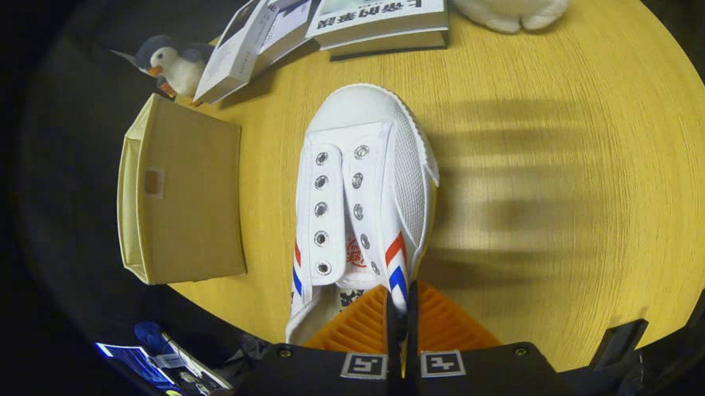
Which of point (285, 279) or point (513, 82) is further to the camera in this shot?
point (285, 279)

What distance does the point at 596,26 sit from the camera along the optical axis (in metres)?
0.143

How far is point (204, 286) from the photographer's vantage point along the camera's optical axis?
425 mm

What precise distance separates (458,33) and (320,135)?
0.239 meters

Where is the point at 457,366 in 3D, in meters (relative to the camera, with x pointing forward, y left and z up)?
(0.058, -0.027, -0.059)

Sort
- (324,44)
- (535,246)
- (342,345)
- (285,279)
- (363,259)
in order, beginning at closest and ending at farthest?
(342,345), (363,259), (535,246), (324,44), (285,279)

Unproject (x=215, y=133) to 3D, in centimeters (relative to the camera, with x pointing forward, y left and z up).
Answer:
(35.7, 21.7, 10.7)

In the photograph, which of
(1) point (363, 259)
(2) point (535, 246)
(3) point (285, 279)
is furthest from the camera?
(3) point (285, 279)

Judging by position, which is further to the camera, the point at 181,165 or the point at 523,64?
the point at 181,165

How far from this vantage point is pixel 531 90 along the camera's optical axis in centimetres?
19.6

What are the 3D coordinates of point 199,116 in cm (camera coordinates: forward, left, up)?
(32.9, 23.8, 13.1)

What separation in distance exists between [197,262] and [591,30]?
0.615 metres

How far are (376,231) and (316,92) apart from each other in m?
0.270

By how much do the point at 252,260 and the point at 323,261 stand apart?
0.262 meters

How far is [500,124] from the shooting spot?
212 millimetres

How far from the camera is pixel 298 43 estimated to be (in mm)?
305

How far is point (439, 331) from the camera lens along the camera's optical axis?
0.284 feet

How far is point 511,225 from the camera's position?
0.203m

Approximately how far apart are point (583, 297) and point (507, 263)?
0.318ft

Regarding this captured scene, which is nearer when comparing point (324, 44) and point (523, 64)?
point (523, 64)

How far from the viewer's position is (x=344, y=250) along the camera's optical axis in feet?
0.433

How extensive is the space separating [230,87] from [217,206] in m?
0.199

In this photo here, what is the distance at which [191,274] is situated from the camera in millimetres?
285
